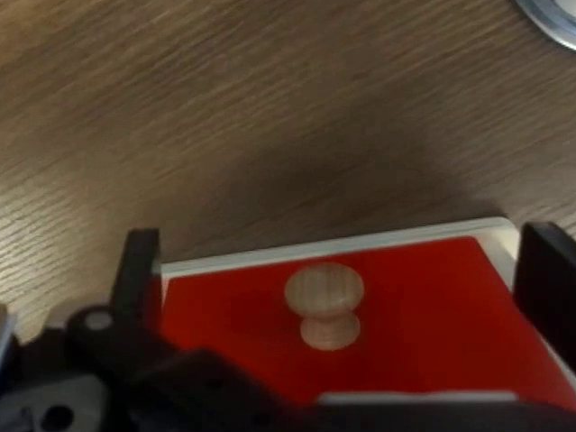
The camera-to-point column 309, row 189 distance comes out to 24.3 centimetres.
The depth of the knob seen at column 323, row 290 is 19.8 centimetres.
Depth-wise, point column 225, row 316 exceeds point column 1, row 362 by 12.2 centimetres.
